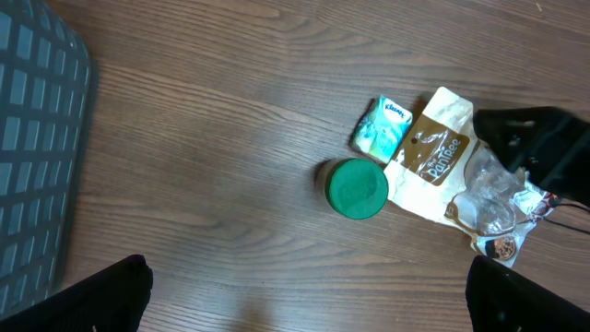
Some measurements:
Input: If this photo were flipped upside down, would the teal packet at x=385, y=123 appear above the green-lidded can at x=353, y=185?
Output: no
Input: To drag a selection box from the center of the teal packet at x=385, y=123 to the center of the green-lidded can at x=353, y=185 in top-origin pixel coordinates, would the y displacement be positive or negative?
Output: positive
